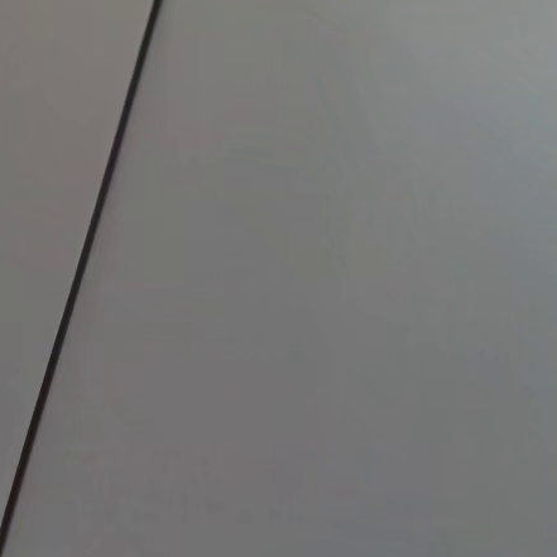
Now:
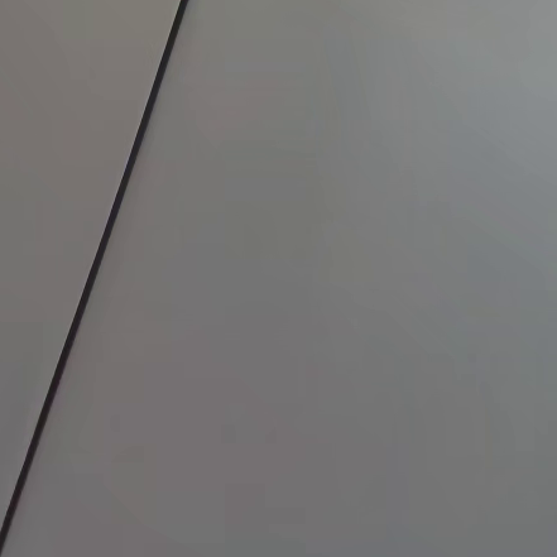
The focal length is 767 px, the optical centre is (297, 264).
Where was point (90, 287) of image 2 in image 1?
[55, 355]
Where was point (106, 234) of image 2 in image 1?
[71, 293]
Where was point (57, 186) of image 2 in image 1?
[10, 242]
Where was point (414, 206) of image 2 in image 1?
[419, 233]
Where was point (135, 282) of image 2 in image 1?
[107, 345]
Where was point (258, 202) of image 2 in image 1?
[243, 242]
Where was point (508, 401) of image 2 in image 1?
[532, 442]
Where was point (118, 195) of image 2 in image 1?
[81, 246]
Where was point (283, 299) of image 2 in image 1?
[277, 350]
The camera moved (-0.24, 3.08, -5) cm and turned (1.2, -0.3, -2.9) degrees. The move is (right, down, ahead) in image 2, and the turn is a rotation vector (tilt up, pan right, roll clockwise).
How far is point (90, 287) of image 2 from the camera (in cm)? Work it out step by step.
In image 1: (55, 355)
Lens distortion: small
Without the rotation = (55, 355) rotated by (-1.2, 0.3, 2.9) degrees = (54, 359)
Shift in y = 359 - 287 = 72 px
Pixels from centre = 359 - 264 = 95 px
Depth = (focal length * move down - pixels from centre * move ahead) / shift = (767 * 3.08 - 95 * (-5)) / 72 = (2362.36 - (-475)) / 72 = 2837.36 / 72 = 39.4 cm
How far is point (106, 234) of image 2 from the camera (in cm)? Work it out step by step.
In image 1: (71, 293)
Lens distortion: small
Without the rotation = (71, 293) rotated by (-1.2, 0.3, 2.9) degrees = (74, 298)
Shift in y = 298 - 234 = 64 px
Pixels from centre = 298 - 264 = 34 px
Depth = (focal length * move down - pixels from centre * move ahead) / shift = (767 * 3.08 - 34 * (-5)) / 64 = (2362.36 - (-170)) / 64 = 2532.36 / 64 = 39.6 cm
